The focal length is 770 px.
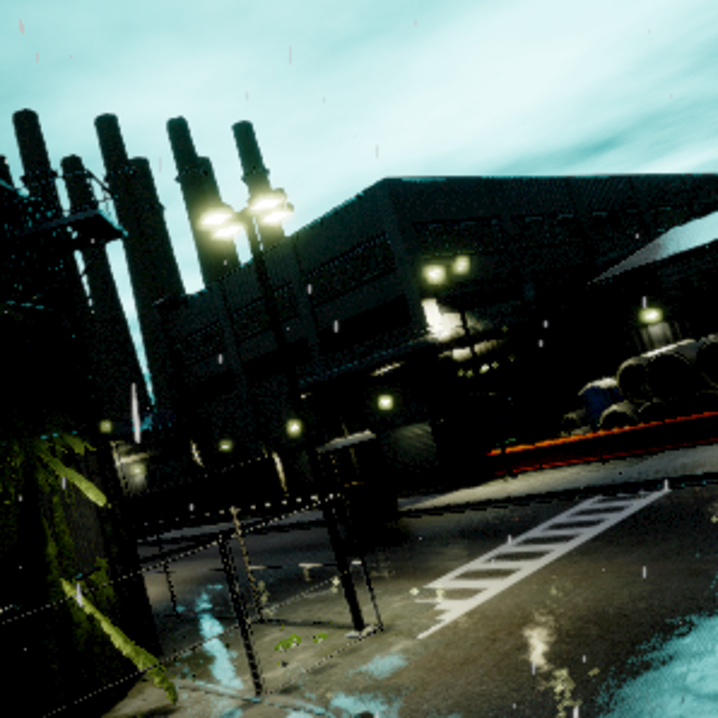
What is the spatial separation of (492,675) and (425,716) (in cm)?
155

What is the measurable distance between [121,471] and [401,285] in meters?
43.7

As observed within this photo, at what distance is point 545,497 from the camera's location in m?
28.2

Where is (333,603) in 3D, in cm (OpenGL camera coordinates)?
(-75, -654, -2097)

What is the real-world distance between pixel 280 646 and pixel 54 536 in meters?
5.63

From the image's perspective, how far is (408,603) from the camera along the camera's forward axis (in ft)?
62.1

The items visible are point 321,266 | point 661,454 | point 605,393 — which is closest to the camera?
point 661,454

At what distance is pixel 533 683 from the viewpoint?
41.5 ft

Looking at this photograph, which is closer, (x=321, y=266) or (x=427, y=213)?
(x=427, y=213)

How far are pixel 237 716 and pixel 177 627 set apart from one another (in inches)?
399

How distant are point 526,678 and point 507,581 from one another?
20.0 ft

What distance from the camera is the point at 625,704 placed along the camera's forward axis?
11090 millimetres

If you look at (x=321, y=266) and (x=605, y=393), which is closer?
(x=605, y=393)

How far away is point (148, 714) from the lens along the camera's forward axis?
606 inches

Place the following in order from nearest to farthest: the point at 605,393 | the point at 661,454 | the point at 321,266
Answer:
the point at 661,454, the point at 605,393, the point at 321,266

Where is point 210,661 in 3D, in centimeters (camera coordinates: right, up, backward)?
(-359, -720, -1857)

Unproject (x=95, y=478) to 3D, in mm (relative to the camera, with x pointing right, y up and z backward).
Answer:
(-6495, -2903, -18675)

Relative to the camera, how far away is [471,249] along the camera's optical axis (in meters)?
40.4

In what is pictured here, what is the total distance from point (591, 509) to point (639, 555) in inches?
254

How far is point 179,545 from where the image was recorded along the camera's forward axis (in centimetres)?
4659

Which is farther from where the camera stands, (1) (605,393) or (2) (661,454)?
(1) (605,393)

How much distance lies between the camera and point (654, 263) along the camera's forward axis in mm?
38055

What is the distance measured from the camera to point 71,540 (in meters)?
16.6
